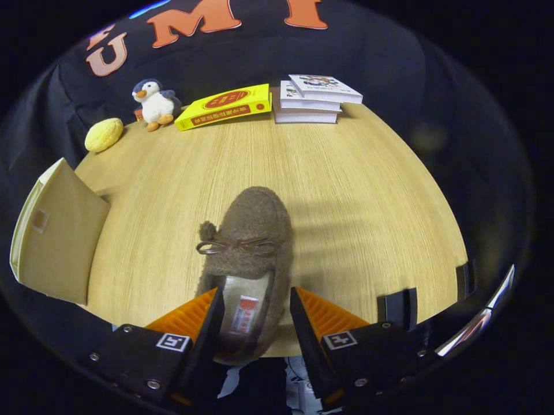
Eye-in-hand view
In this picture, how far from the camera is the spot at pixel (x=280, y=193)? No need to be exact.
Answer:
0.30 m
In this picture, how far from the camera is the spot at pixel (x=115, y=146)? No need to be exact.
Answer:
0.48 m
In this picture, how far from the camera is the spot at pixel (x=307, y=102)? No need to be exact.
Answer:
0.39 m
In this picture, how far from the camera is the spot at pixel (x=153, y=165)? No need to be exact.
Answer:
0.37 m
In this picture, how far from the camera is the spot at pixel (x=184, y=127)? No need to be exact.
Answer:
0.44 m
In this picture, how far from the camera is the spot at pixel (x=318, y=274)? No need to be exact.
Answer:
0.22 m
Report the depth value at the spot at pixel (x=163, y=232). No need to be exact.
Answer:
0.26 m
